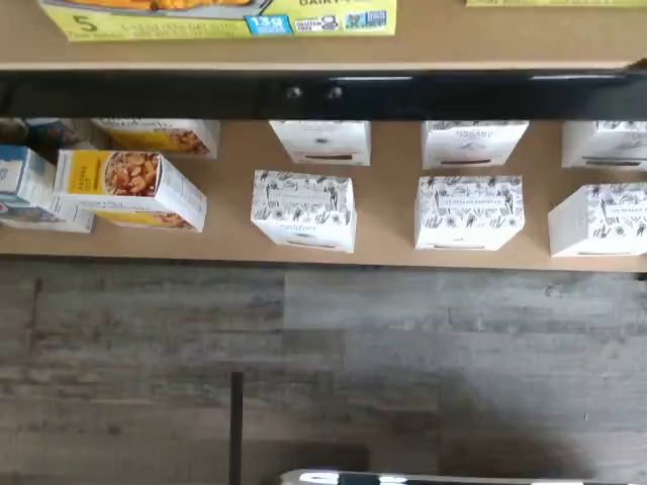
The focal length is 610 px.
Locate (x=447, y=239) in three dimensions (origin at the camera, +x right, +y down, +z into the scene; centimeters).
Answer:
(15.3, -1.8, 80.6)

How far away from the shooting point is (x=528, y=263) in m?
0.890

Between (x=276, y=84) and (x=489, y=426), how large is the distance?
0.762 meters

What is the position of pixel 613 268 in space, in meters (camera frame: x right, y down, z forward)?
(0.403, 0.021, 0.879)

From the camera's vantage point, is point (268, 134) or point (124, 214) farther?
point (268, 134)

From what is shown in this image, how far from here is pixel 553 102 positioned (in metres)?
0.301

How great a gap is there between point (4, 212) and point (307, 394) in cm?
51.2

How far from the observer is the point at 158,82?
30.3cm

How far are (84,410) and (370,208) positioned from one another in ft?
1.845

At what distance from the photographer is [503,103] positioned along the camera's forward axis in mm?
305

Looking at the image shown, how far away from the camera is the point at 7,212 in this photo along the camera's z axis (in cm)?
85.2

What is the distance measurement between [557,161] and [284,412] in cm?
56.3

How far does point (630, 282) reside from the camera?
93.7 cm

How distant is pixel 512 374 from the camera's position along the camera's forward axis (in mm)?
932

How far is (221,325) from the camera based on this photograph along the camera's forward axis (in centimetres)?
98.7

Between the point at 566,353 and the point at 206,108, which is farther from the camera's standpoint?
the point at 566,353

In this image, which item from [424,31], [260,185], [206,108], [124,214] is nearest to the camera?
[424,31]

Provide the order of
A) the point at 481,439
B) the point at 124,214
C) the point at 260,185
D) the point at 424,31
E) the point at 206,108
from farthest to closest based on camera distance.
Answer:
the point at 481,439
the point at 124,214
the point at 260,185
the point at 206,108
the point at 424,31

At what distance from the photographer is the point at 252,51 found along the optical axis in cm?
27.9

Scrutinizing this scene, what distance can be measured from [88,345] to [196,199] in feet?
1.050

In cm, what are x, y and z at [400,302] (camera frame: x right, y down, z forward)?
(10.9, 7.8, 96.5)

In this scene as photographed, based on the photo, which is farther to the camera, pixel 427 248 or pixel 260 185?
pixel 427 248

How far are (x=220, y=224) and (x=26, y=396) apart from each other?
16.98 inches
